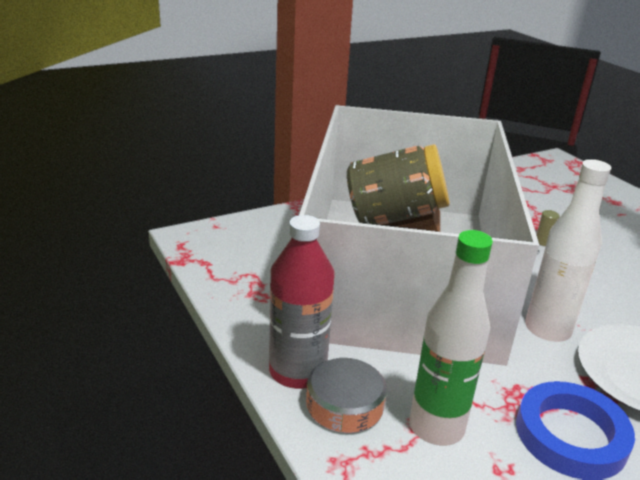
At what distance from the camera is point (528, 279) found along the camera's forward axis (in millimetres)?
711

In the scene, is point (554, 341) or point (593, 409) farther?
point (554, 341)

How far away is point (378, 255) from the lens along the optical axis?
72.1cm

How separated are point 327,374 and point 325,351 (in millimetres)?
31

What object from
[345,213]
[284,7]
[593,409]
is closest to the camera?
[593,409]

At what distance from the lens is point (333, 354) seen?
2.551 ft

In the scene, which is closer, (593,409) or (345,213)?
(593,409)

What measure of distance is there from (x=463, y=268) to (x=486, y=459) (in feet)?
0.71

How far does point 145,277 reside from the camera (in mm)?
2532

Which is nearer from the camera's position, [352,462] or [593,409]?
[352,462]

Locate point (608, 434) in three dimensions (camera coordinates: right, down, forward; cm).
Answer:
(30.4, 20.5, 68.3)

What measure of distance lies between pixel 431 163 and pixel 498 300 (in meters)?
0.17

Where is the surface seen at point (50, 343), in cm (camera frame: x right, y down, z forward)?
(-90.6, 34.8, 217.5)

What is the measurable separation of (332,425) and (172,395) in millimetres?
1443

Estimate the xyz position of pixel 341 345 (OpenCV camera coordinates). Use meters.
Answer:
(0.026, 0.129, 0.793)

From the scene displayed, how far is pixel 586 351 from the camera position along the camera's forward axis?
782 millimetres

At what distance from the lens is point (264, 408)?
27.44 inches

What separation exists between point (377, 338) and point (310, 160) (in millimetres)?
1533

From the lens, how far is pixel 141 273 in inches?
100.54

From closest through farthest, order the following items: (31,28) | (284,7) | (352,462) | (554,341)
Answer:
(352,462) → (554,341) → (284,7) → (31,28)

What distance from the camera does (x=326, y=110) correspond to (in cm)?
219.0

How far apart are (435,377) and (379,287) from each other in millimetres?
148

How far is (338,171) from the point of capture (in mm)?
1087
